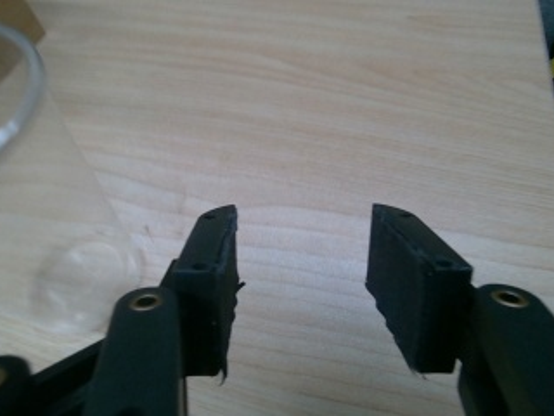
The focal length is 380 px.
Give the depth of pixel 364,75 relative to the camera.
220 mm
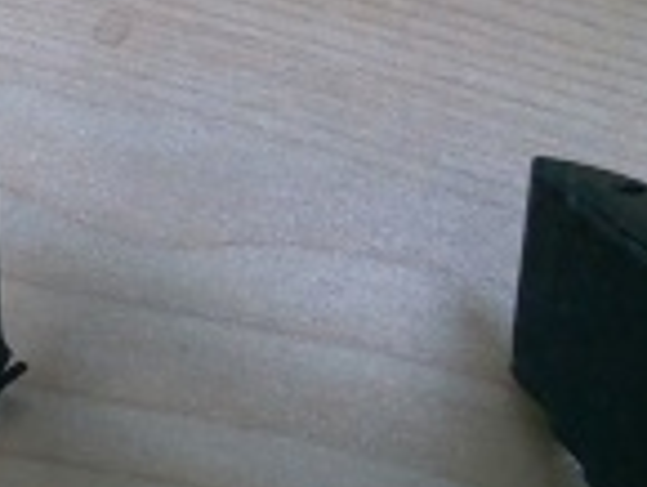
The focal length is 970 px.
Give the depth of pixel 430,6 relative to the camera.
133 mm
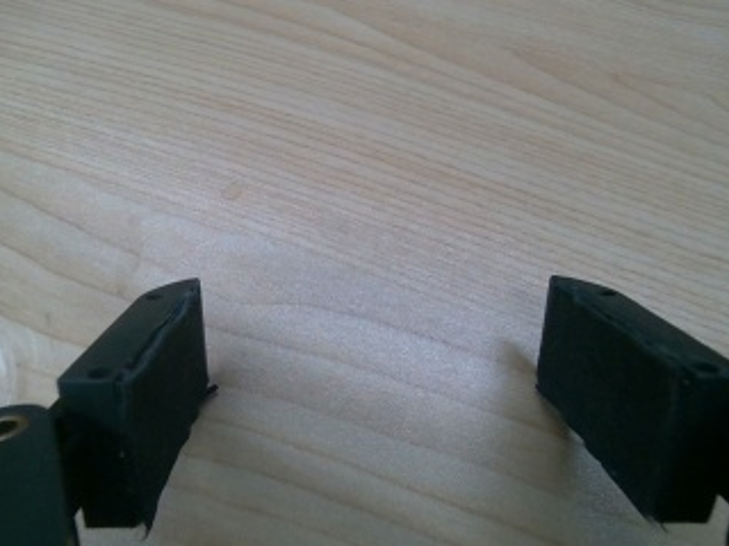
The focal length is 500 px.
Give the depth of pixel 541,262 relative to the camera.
122 mm
